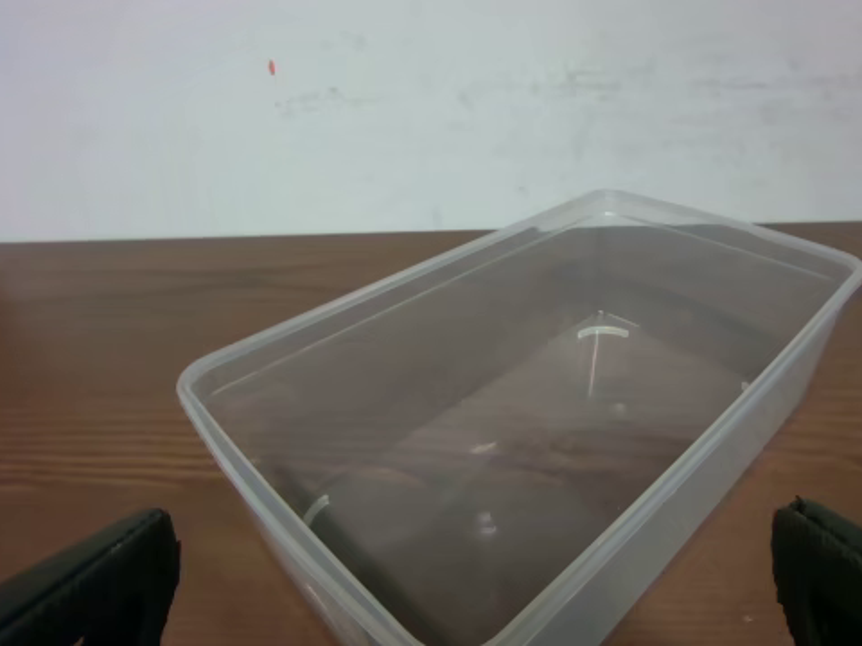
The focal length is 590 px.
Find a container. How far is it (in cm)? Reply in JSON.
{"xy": [487, 429], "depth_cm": 35.7}
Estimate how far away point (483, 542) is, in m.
0.288
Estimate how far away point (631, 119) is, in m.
0.551
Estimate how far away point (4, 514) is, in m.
0.311
